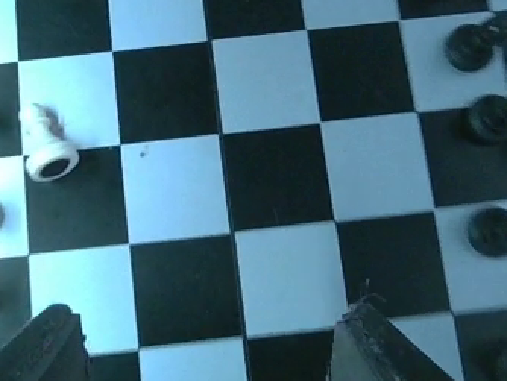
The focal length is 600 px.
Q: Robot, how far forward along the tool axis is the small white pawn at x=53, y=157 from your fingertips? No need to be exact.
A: 0.09 meters more.
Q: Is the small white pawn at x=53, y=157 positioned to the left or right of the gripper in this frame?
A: Left, as far as I can tell.
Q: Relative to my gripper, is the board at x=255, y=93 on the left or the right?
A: Confirmed: right.
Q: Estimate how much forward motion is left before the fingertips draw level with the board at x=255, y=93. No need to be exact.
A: 0.11 meters from the fingertips.
